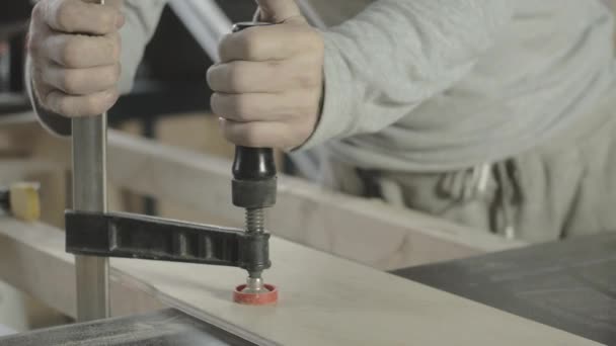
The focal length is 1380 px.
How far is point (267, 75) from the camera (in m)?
1.065
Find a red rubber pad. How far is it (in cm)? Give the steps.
Pixel: (255, 296)
Edge pixels: (233, 296), (277, 295)
Span in pixels = √((277 - 233)² + (296 - 295)²) = 44 px
True span ≈ 3.4 cm
Depth = focal length × true span / span in pixels = 1380 × 3.4 / 44 = 106.6 cm
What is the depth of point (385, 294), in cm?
109.1
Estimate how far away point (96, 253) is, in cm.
110.6
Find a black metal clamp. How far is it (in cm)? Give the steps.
Pixel: (164, 241)
Edge pixels: (67, 229), (267, 251)
Span in pixels = √((267 - 67)² + (251 - 229)²) = 201 px
True span ≈ 15.8 cm
Depth = focal length × true span / span in pixels = 1380 × 15.8 / 201 = 108.5 cm
